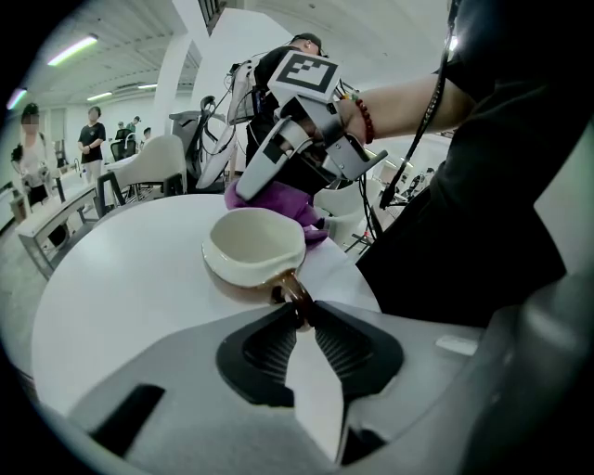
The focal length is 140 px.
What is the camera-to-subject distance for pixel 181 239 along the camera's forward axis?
0.560 ft

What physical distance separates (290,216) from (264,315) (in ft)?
0.429

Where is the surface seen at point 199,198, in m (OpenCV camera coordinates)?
(-0.229, -0.086, 0.265)

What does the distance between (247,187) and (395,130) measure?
0.619 feet

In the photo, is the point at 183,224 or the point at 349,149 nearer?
the point at 349,149

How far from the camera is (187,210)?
22.3cm

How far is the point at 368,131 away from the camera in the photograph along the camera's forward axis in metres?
0.126

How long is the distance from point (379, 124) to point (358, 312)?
0.188 metres

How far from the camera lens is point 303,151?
15.8 cm

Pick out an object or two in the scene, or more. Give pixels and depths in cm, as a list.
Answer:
- purple cloth (279, 198): 17.5 cm

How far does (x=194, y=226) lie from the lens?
0.654 ft

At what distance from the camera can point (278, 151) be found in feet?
0.414

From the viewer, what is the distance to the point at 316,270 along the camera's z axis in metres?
0.221

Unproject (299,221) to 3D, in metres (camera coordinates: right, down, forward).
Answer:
(-0.004, -0.021, 0.195)

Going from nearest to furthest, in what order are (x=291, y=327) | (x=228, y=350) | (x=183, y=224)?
(x=228, y=350) → (x=291, y=327) → (x=183, y=224)

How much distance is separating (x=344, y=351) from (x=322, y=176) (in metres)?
0.188

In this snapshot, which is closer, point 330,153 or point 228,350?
point 228,350

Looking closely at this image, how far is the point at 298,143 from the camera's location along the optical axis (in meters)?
0.126
